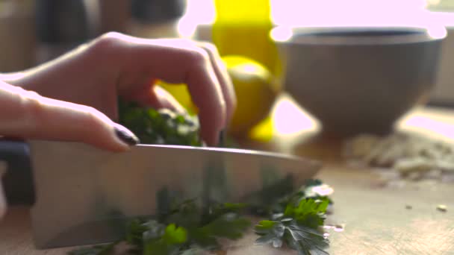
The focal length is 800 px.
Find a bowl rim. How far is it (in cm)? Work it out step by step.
Location: (358, 39)
Opposite edges: (269, 35), (446, 33)
Size in pixels = sqrt((446 - 269)^2 + (35 - 33)^2) = 177 px
Real size ≈ 16.0 cm
Depth = focal length * real size / size in pixels = 800 * 16.0 / 177 = 72.3 cm
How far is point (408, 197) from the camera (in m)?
0.584
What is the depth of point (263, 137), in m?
0.739
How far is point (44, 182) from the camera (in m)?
0.496
